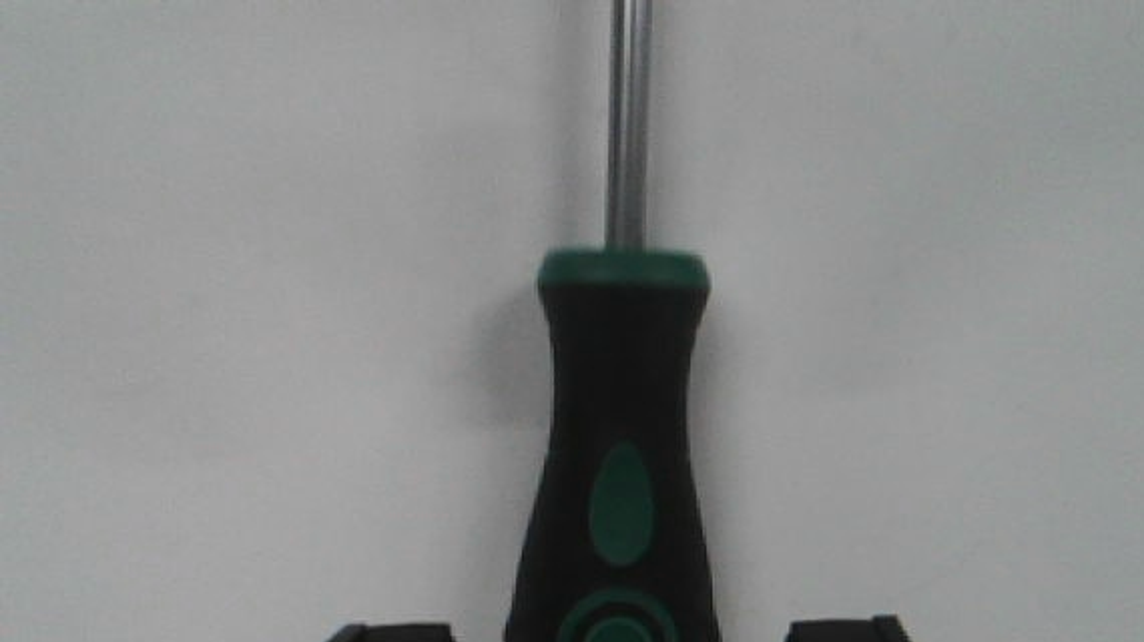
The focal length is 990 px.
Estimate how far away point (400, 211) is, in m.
0.168
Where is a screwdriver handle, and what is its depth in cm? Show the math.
Location: (613, 630)
Endpoints: (515, 604), (711, 608)
Apparent span = √((711 - 515)² + (608 - 604)²) = 196 px
Real span ≈ 3.0 cm
Distance = focal length × real span / apparent span = 990 × 3.0 / 196 = 15.2 cm
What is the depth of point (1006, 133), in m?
0.173
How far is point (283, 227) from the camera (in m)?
0.167
